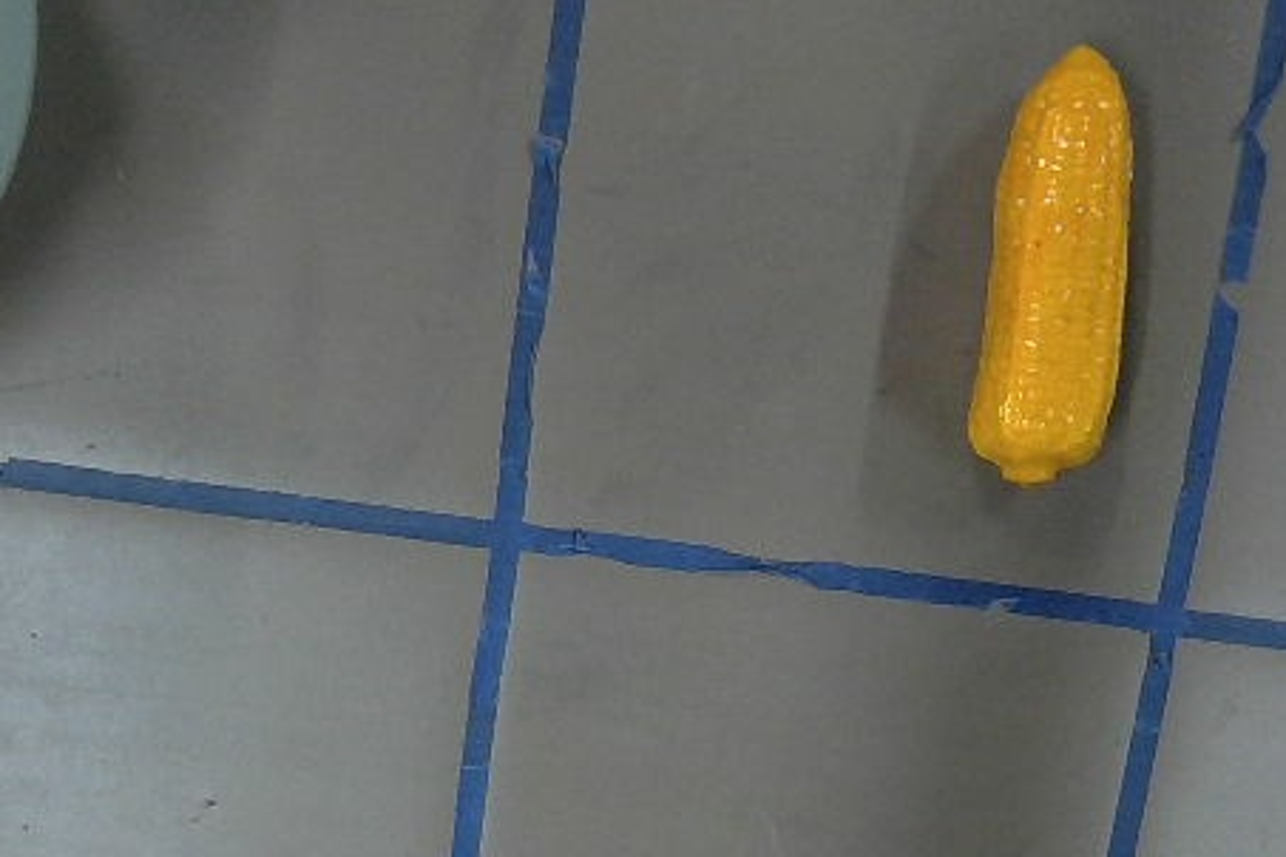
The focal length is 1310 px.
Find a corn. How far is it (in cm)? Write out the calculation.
Position in the image: (1046, 381)
Endpoints: (1032, 482), (1086, 45)
Apparent span = √((1086 − 1032)² + (482 − 45)²) = 440 px
Actual span ≈ 14.0 cm
Distance from the camera = focal length × actual span / apparent span = 1310 × 14.0 / 440 = 41.7 cm
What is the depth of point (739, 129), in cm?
44.0
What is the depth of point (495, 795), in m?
0.47
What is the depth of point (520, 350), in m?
0.45
